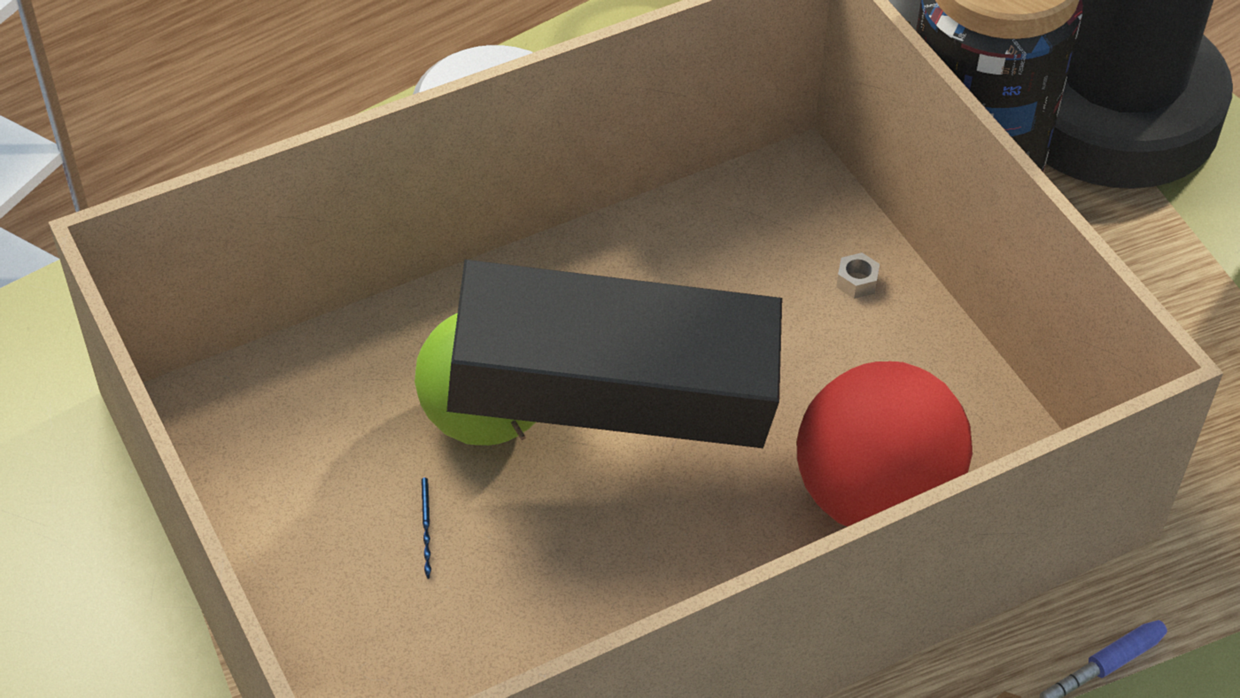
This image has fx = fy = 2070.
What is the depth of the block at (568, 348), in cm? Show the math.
Physical size: about 13.9 cm
Edges: (455, 335), (779, 373)
Apparent size = sqrt((779 - 455)^2 + (373 - 335)^2) = 326 px
Distance = focal length * physical size / apparent size = 2070 * 13.9 / 326 = 88.3 cm
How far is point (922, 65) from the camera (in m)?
0.97
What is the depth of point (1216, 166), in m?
1.09
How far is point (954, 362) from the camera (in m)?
1.00
